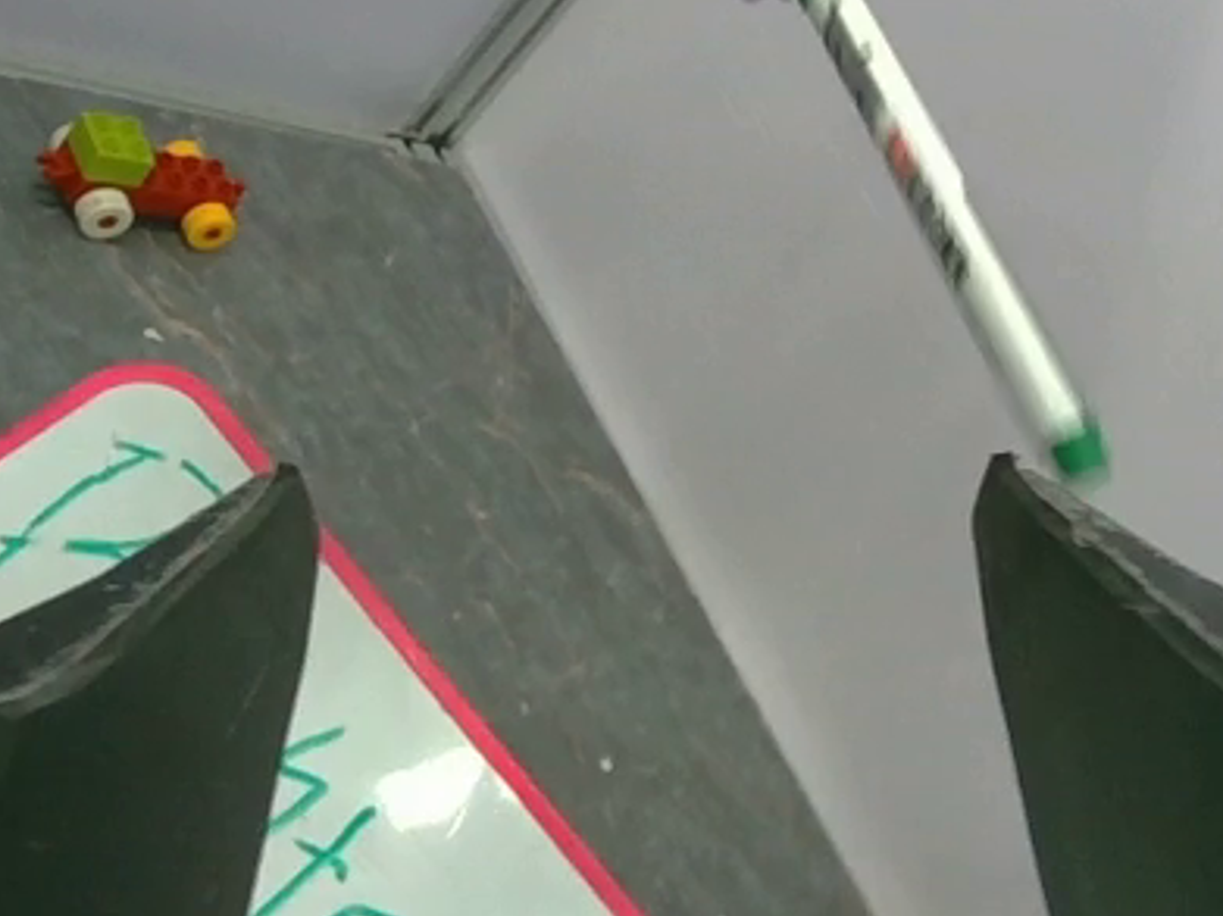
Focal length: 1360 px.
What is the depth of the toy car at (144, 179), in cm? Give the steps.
True size ≈ 10.7 cm
Edges: (40, 170), (243, 189)
Size in the image = √((243 - 40)² + (189 - 170)²) = 204 px
Depth = focal length · true size / size in the image = 1360 · 10.7 / 204 = 71.3 cm
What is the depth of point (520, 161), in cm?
102.7
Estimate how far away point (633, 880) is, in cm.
67.3
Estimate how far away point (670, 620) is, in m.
0.83
